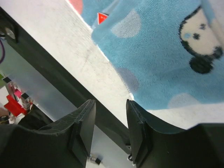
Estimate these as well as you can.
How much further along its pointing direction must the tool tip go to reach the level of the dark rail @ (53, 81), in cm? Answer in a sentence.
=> The forward distance from the fingertips along the gripper's axis to the dark rail @ (53, 81) is 18.6 cm.
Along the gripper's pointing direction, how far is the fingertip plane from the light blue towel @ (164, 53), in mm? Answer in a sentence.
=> The fingertips would draw level with the light blue towel @ (164, 53) after a forward move of 33 mm.
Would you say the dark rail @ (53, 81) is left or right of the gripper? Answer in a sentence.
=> To center on the dark rail @ (53, 81), the arm must translate left.
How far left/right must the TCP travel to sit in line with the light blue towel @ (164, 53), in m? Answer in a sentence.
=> Lining my fingers up with the light blue towel @ (164, 53) takes a sideways move of 0.058 m right.
